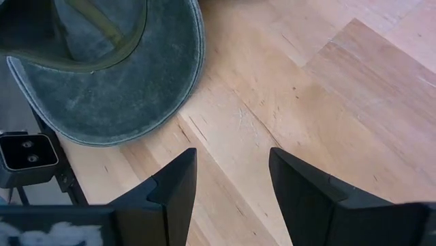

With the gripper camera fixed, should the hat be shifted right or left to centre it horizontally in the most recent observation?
right

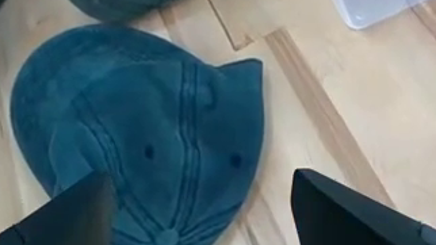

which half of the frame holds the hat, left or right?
left

